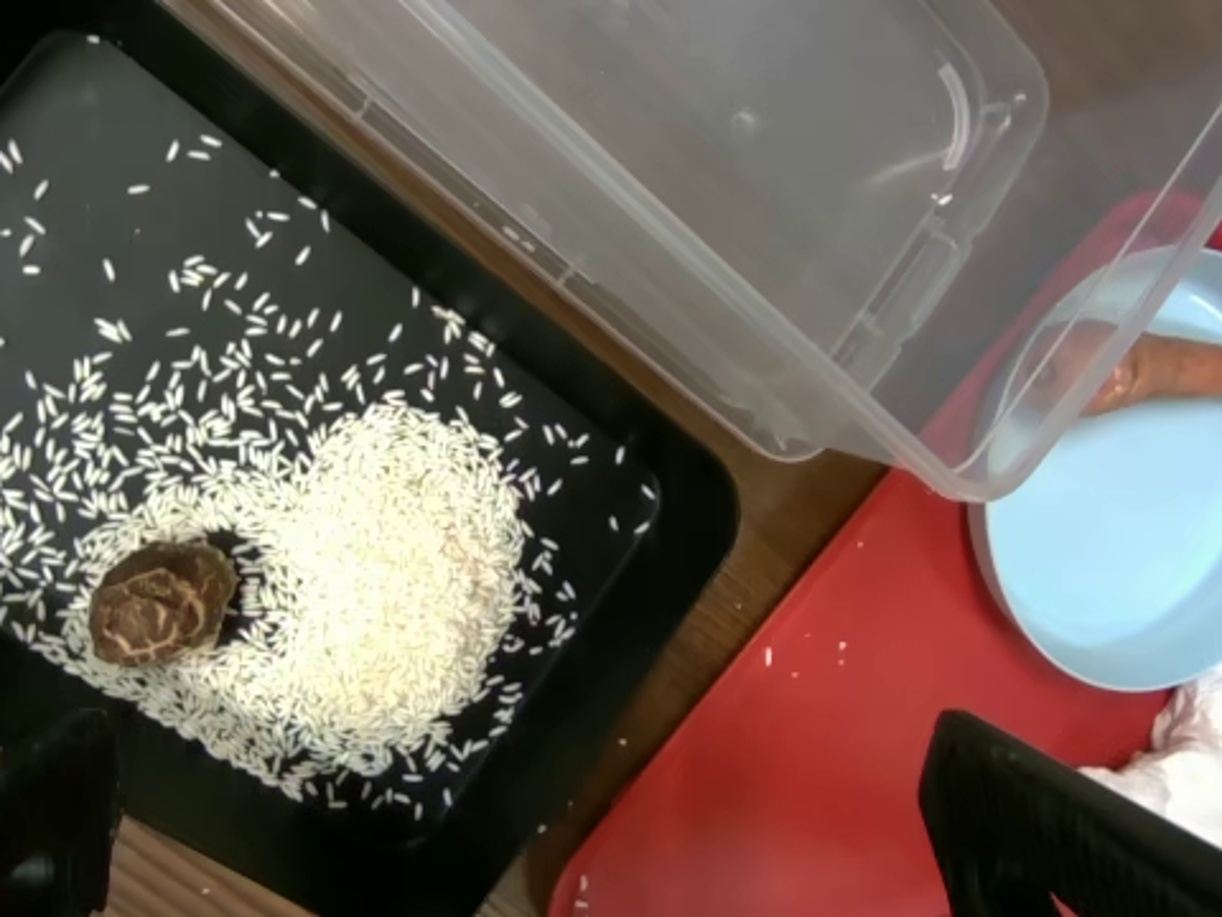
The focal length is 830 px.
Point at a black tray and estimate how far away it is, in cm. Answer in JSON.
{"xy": [355, 862], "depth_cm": 28.1}
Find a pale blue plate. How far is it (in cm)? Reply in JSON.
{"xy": [1146, 546], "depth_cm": 36.4}
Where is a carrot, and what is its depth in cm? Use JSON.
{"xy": [1174, 368], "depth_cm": 32.2}
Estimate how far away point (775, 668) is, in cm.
32.4
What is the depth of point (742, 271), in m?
0.303
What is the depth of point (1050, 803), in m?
0.073
